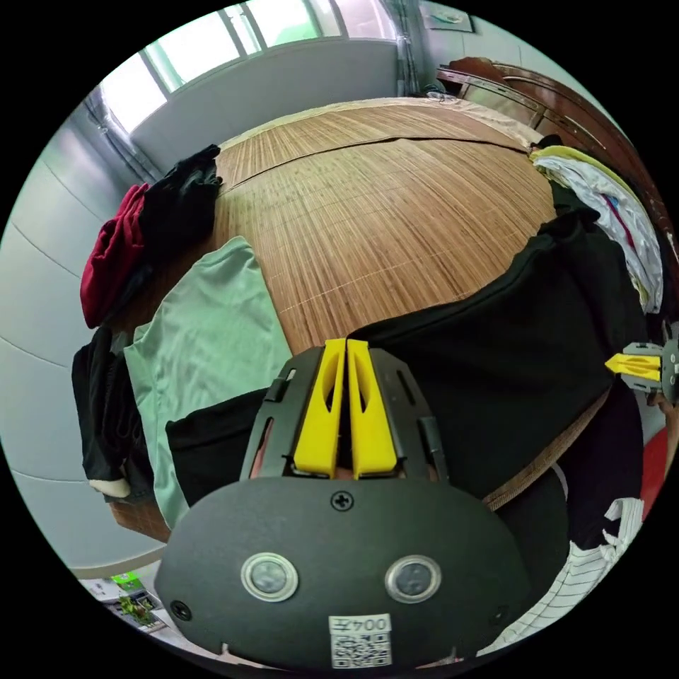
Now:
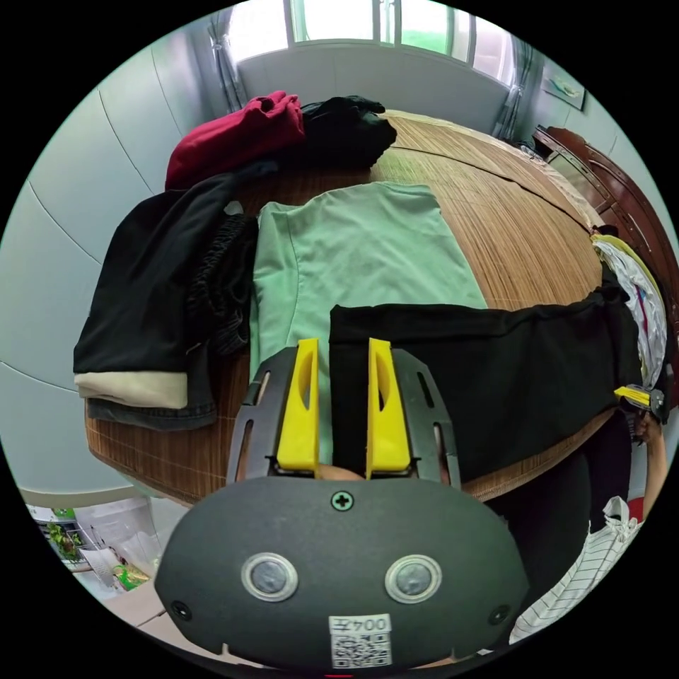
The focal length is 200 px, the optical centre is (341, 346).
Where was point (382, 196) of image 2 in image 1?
[199, 278]
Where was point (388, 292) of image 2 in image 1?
[201, 395]
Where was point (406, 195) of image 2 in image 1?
[216, 265]
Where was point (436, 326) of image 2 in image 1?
[226, 425]
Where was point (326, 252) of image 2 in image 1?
[167, 366]
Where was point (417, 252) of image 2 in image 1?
[225, 334]
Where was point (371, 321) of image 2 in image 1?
[185, 431]
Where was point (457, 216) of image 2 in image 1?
[287, 245]
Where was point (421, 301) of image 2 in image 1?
[222, 397]
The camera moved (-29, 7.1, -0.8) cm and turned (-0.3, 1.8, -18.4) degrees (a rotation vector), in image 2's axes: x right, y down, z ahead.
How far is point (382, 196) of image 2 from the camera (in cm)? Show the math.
Same point in image 1: (199, 278)
Lens distortion: too large to triangulate
Estimated depth ≈ 30.0 cm
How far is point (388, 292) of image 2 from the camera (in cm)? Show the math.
Same point in image 1: (201, 395)
Lens distortion: too large to triangulate
Estimated depth ≈ 25.0 cm
